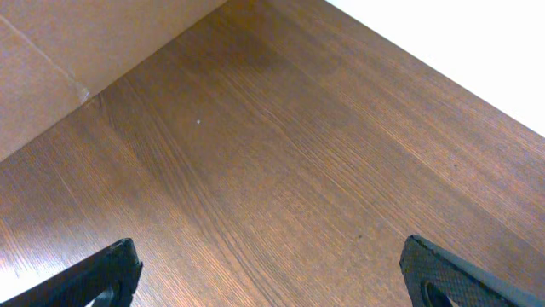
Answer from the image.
Pixel column 174, row 211 and pixel column 344, row 23: distance, in mm? No need to be exact.
Answer: 418 mm
Please tell me whether pixel column 402, row 23 or pixel column 364, row 205 is farther from the camera.
Answer: Pixel column 402, row 23
What's the z-distance of pixel column 482, row 66 from the camera, in mm? No need to be exact.
Answer: 384 mm
depth of pixel column 241, row 129
I need it in mm. No need to be exact.
Answer: 412 mm
